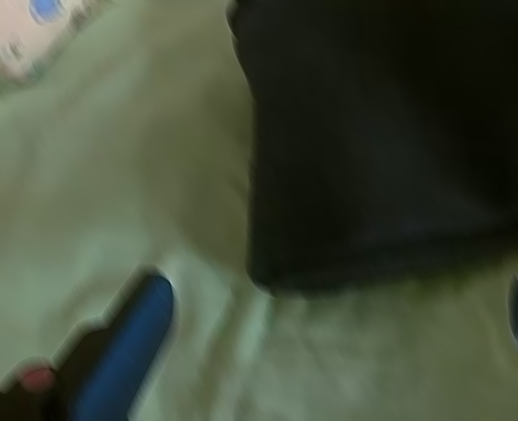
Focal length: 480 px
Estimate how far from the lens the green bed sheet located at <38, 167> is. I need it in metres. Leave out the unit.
0.261
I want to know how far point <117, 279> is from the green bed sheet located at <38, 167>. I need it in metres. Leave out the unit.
0.096
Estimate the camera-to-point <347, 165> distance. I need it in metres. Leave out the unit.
0.169
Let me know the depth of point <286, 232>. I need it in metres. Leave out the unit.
0.166
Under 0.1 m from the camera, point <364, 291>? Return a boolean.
False
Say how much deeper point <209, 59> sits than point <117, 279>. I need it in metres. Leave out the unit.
0.074
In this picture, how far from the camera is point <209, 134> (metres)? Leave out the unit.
0.253
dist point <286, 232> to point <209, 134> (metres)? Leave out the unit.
0.105
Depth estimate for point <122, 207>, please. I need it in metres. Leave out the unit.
0.237
